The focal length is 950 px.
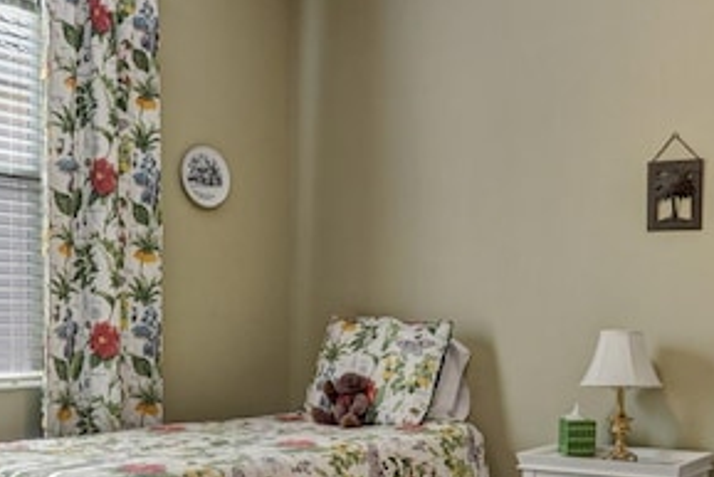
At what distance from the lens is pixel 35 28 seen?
3495mm

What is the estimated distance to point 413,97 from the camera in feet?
13.1

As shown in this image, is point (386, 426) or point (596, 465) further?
point (386, 426)

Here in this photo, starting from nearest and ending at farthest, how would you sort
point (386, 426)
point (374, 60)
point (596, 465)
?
point (596, 465)
point (386, 426)
point (374, 60)

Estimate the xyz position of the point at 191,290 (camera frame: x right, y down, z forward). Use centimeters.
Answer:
(-64, 21, 390)

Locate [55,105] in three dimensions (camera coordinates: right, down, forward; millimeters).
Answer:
(-993, -439, 3435)

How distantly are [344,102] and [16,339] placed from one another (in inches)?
64.5

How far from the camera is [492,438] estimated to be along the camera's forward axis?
364 cm

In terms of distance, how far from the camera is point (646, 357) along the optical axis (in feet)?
10.3

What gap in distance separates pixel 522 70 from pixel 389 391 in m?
1.33

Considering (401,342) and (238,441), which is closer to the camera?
(238,441)

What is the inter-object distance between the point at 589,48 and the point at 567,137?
13.2 inches

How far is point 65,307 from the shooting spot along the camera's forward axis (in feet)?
11.1

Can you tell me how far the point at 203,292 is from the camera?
396 centimetres

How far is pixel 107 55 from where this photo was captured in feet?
11.7

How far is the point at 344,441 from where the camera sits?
10.1ft

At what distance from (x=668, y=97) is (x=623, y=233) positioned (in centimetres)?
50

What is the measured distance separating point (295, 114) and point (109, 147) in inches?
40.6

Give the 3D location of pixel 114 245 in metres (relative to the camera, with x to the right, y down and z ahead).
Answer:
(-0.83, 0.03, 3.51)

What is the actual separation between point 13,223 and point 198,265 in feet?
2.45

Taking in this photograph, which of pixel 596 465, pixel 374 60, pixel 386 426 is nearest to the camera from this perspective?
pixel 596 465

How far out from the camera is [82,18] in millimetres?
3524

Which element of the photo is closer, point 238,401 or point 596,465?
point 596,465
